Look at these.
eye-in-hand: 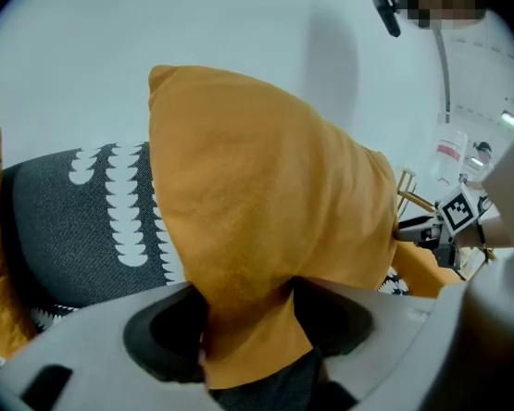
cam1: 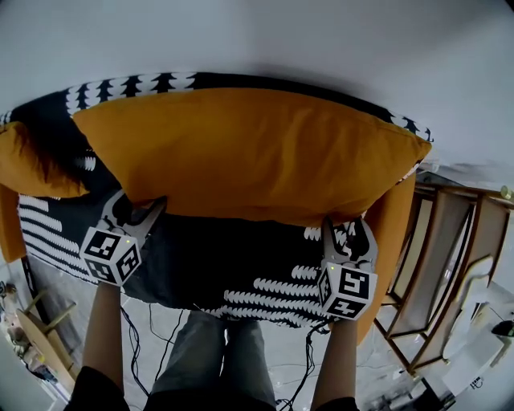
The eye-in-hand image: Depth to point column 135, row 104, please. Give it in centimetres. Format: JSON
{"result_cm": 14.0}
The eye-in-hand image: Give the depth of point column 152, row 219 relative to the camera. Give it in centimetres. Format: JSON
{"result_cm": 16.0}
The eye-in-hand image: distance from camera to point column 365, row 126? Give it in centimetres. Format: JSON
{"result_cm": 35.6}
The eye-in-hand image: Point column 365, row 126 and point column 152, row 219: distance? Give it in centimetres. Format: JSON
{"result_cm": 59.4}
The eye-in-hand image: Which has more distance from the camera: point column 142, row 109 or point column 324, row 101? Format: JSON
{"result": "point column 324, row 101"}
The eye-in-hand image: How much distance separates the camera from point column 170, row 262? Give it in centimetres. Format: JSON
{"result_cm": 17.8}
